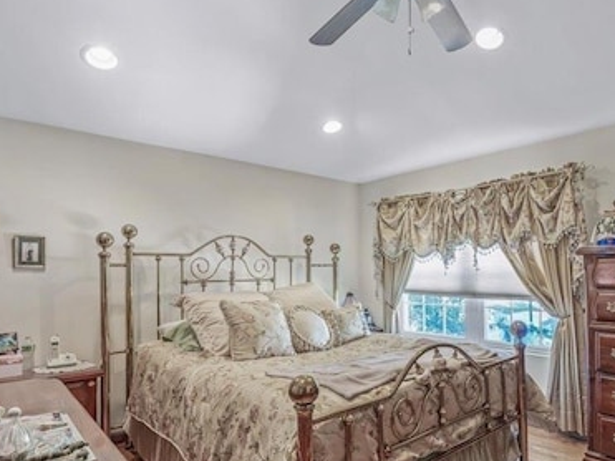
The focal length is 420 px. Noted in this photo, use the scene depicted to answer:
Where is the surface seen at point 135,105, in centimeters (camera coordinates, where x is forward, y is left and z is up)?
(320, 113, 82)

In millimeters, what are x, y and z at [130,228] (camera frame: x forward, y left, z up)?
(3301, 1239, -8)

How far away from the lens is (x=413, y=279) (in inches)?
173

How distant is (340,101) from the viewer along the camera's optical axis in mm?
3199

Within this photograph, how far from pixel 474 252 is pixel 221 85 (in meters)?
2.46

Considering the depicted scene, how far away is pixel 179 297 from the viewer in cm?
336

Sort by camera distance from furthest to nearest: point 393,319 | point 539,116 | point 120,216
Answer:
1. point 393,319
2. point 120,216
3. point 539,116

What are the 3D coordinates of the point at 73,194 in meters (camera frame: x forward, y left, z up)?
(3.45, 1.67, 0.23)

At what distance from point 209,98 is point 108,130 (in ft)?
2.95

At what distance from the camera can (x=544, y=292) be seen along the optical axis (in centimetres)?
311

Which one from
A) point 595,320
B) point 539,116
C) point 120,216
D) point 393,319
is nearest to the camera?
point 595,320

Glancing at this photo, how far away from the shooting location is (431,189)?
4.22m

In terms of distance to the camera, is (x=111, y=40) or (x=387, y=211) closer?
(x=111, y=40)

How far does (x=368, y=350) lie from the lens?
9.22 ft

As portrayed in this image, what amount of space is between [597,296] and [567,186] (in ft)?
3.07

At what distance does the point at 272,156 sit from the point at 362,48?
1.69 meters

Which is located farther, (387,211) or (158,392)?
(387,211)

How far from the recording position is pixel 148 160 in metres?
3.76

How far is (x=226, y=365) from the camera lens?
2480mm

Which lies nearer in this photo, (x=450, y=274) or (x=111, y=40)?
(x=111, y=40)

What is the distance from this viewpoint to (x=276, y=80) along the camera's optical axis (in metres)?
2.98

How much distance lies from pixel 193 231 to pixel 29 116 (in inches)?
51.9

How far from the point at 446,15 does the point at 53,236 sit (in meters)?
2.99
